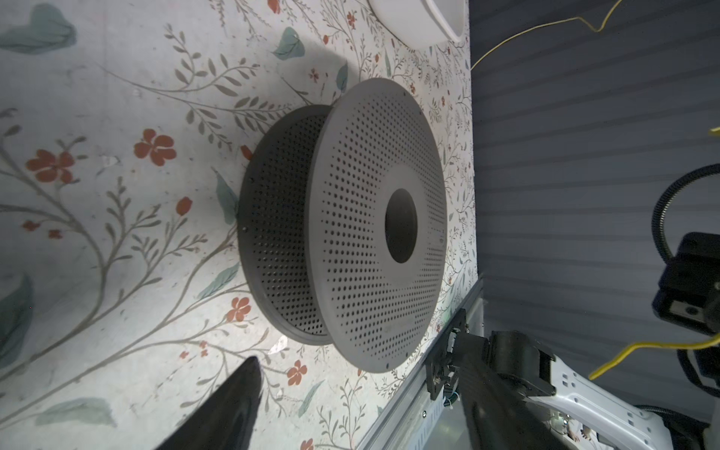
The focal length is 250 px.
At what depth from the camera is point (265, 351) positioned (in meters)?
0.18

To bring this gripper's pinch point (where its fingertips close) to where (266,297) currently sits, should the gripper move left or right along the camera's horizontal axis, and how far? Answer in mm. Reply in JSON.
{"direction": "left", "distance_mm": 64}

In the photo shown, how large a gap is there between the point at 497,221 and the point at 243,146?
682 millimetres

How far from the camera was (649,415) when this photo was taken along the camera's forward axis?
38.2 centimetres

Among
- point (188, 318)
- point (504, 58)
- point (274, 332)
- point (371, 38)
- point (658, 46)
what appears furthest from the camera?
point (504, 58)

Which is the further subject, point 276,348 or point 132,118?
point 276,348

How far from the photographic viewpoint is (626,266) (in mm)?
542

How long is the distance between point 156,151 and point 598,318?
0.83 meters

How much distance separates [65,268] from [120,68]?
0.280 ft

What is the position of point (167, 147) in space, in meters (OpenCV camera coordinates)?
(-0.100, -0.038, 0.130)

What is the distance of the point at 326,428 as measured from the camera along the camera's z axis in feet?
0.73

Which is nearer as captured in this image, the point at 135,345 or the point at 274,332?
the point at 135,345

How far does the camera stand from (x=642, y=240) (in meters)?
0.52

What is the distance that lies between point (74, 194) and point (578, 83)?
2.584 ft

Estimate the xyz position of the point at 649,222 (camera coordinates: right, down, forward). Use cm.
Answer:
(58.6, -0.5, 51.1)

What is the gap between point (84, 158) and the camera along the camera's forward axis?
4.21 inches

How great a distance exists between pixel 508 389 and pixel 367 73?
0.28 metres

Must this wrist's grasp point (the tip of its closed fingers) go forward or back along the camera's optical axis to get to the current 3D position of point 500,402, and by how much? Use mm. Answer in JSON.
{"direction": "back", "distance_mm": 24}

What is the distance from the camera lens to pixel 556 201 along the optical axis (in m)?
0.60

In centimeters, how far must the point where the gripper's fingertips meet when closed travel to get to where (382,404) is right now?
25.2

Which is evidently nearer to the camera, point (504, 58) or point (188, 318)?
point (188, 318)

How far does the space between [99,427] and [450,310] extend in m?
0.49

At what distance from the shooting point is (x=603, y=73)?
0.52 meters

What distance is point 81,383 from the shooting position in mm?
107

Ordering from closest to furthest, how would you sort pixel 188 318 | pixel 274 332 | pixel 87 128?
pixel 87 128, pixel 188 318, pixel 274 332

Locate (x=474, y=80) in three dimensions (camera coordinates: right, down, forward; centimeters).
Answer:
(30.2, -35.8, 66.8)

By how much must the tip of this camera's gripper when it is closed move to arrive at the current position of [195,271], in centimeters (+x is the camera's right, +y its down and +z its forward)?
(-9.1, -2.7, 4.7)
